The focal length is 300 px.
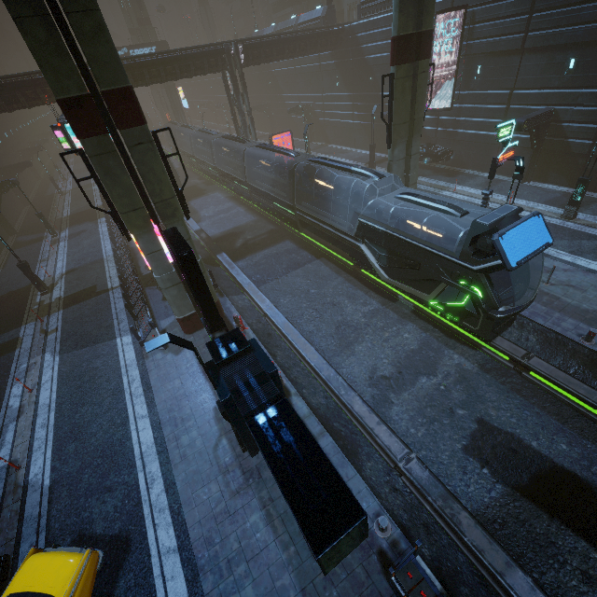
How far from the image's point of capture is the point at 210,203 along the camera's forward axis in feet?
110

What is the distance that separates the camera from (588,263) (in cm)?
1505

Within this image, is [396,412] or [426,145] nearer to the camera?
[396,412]

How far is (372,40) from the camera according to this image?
29.5m

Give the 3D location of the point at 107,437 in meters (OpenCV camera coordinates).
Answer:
(-7.32, 5.32, 11.46)

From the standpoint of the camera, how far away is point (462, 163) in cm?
2748

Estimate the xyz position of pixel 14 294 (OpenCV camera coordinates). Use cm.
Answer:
(-2040, -30, 2144)

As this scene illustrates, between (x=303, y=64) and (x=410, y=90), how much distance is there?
32375 mm

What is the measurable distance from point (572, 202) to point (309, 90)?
1410 inches

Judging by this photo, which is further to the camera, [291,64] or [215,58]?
[291,64]

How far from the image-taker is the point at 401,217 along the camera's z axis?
13.8 meters

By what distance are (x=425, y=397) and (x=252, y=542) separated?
7873 mm

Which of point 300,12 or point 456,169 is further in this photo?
point 300,12

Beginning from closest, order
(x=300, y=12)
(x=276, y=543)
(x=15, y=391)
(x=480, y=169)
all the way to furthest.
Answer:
(x=276, y=543), (x=15, y=391), (x=480, y=169), (x=300, y=12)

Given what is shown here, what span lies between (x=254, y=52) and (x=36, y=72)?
1788cm

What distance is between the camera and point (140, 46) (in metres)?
44.1

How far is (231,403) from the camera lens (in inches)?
322

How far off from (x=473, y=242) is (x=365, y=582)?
425 inches

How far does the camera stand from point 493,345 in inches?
496

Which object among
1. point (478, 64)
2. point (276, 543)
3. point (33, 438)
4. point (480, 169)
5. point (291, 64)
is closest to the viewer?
point (276, 543)

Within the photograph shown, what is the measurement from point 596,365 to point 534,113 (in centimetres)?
1768

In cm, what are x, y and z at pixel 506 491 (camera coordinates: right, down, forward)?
(643, 594, 921)

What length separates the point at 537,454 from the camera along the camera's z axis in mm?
9844
